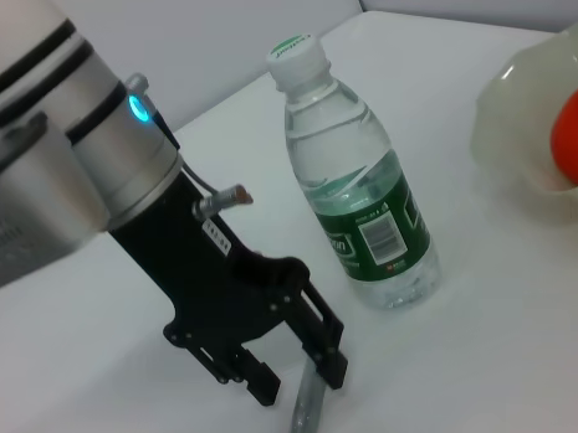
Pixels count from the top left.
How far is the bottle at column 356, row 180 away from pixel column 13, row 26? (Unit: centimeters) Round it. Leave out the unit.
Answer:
20
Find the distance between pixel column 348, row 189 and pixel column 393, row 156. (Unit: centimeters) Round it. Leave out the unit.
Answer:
4
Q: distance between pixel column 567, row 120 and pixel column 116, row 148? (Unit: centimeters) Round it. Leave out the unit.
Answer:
29
